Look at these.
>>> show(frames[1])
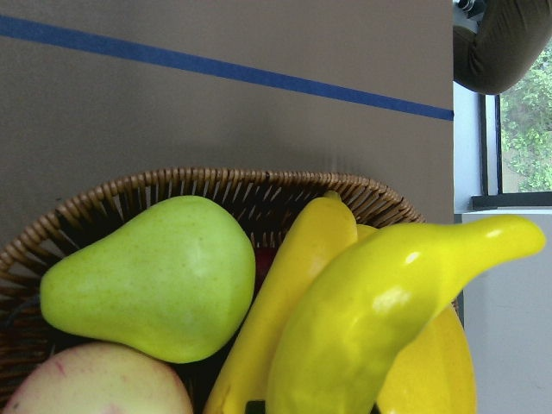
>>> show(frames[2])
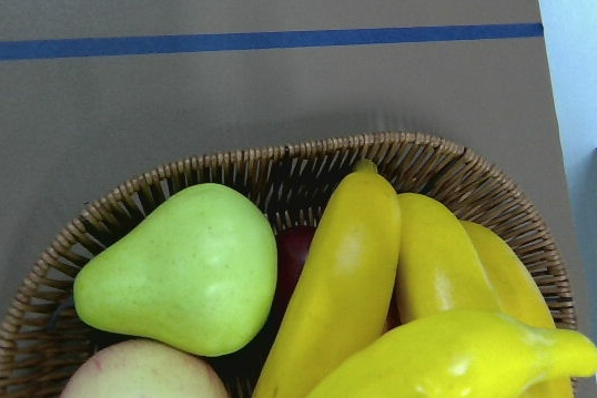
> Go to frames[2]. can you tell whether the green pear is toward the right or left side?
left
